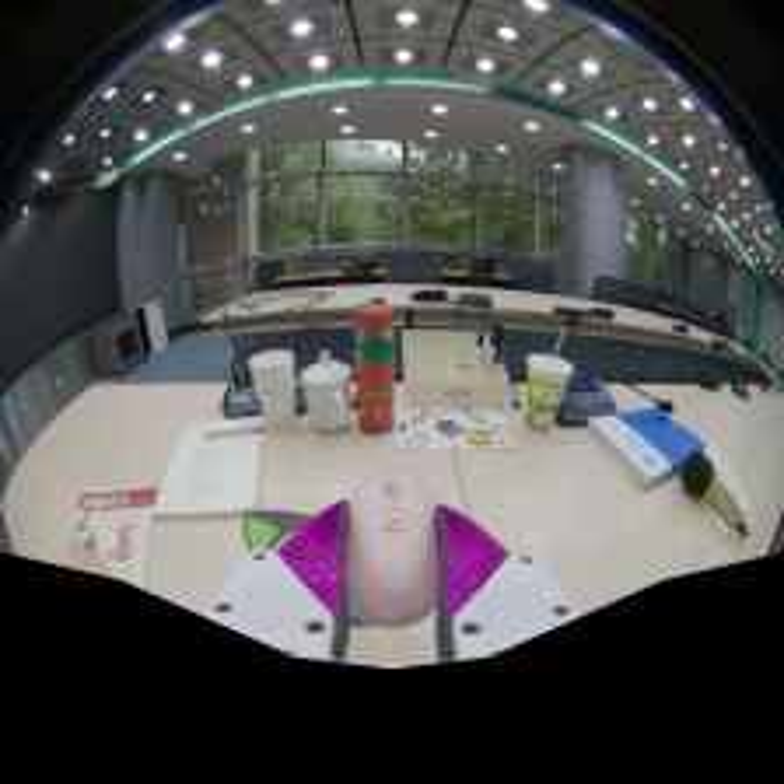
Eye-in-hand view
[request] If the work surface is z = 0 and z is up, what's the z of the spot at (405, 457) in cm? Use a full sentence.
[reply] Measured up from the work surface, the spot at (405, 457) is at 0.0 centimeters.
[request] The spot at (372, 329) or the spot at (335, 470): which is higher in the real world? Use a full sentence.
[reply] Of the spot at (372, 329) and the spot at (335, 470), the spot at (372, 329) is higher.
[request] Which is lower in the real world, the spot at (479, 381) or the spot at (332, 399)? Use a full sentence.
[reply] The one that's lower is the spot at (479, 381).
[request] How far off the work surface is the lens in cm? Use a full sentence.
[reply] The camera is 31.6 centimeters above the work surface.
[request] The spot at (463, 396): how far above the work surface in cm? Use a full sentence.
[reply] Relative to the work surface, the height of the spot at (463, 396) is 2.5 centimeters.
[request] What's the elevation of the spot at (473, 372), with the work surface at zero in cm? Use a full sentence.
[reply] Relative to the work surface, the height of the spot at (473, 372) is 6.2 centimeters.
